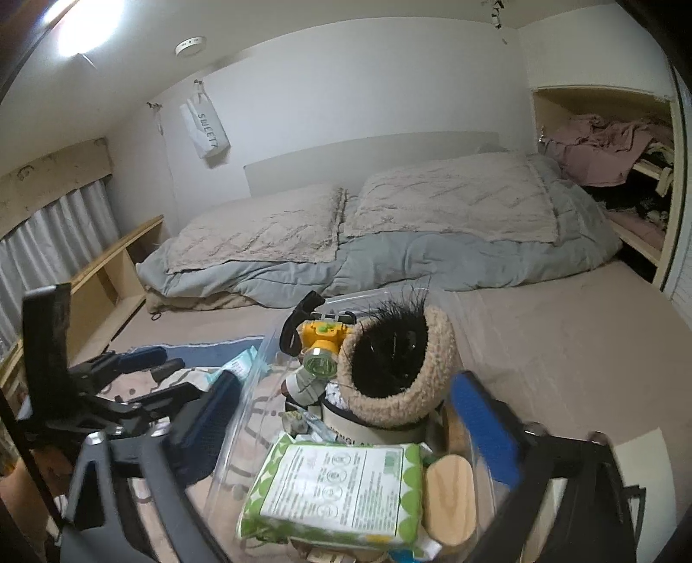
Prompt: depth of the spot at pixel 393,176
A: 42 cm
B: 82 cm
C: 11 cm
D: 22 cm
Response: B

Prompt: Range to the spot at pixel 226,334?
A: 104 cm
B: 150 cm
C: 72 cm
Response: C

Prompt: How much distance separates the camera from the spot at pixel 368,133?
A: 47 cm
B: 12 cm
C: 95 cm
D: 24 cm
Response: C

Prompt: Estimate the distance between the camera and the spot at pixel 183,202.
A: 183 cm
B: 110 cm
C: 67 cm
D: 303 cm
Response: B

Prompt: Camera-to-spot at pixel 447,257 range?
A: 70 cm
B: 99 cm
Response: A

